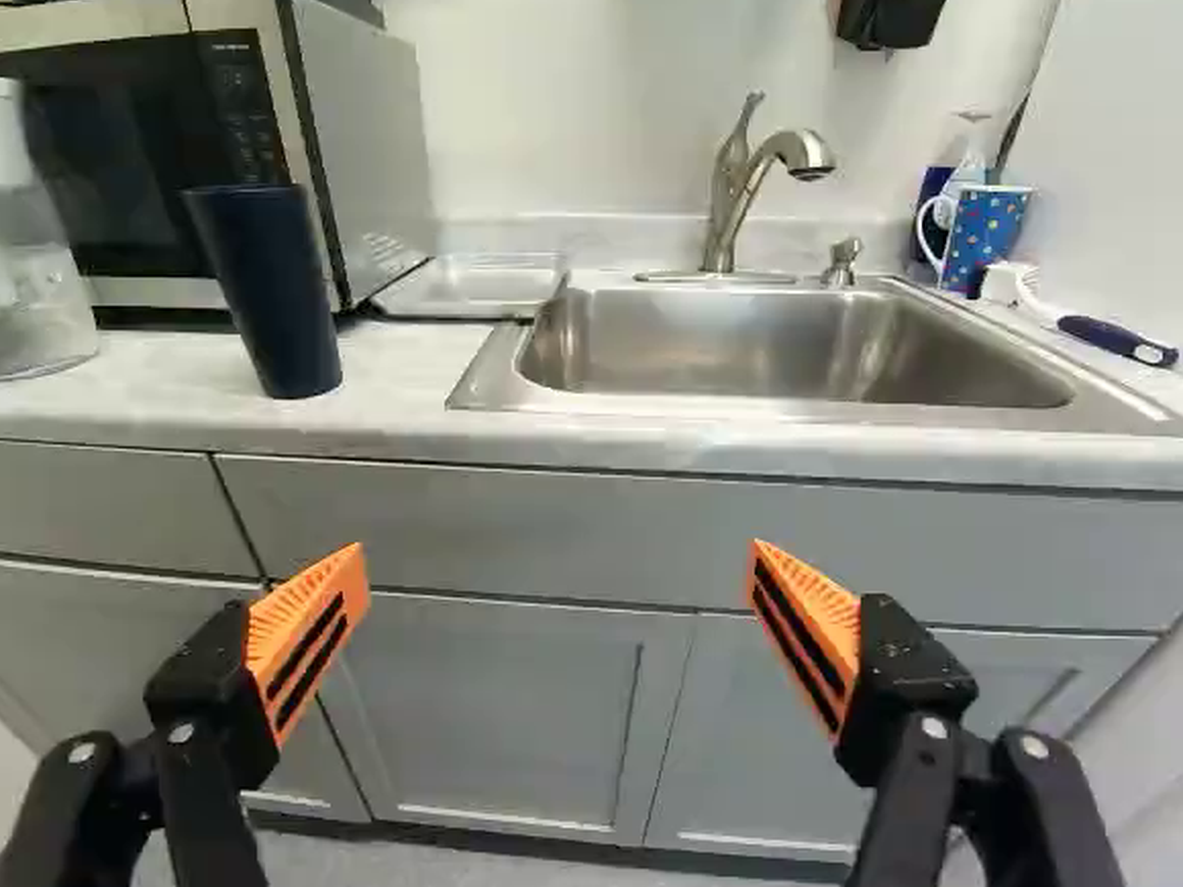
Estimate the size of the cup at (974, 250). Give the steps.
True span ≈ 14.7 cm
Edge pixels: (974, 184), (974, 290)
Span in pixels = 290 - 184 = 106 px
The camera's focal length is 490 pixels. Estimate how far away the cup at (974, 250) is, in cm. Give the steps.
Depth = focal length * true span / span in pixels = 490 * 14.7 / 106 = 68.0 cm
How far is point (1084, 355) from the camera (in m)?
0.506
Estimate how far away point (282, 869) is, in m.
0.832
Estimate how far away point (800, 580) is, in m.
0.151
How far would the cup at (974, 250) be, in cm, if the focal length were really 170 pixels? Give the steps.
Depth = focal length * true span / span in pixels = 170 * 14.7 / 106 = 23.6 cm
